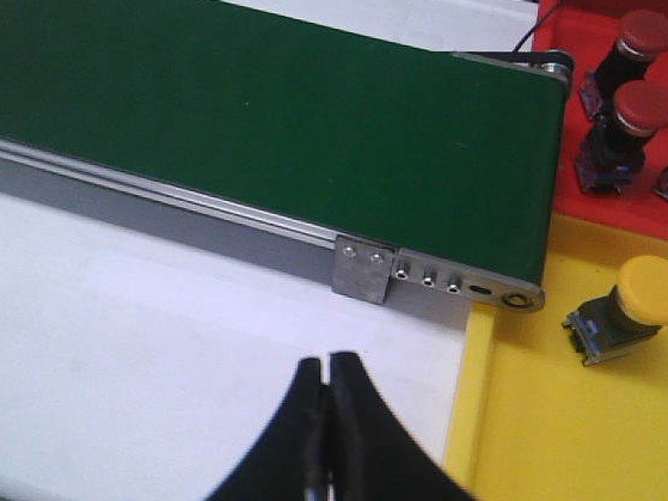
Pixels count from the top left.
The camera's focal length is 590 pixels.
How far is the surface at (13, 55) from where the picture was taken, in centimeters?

Looks like 37 centimeters.

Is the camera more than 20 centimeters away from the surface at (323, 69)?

Yes

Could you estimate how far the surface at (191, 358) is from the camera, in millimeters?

The depth is 351 millimeters.

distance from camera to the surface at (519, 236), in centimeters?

Looks like 32 centimeters.

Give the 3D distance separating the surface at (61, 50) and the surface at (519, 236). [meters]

It's about 0.30 meters.

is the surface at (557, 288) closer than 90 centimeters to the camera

Yes

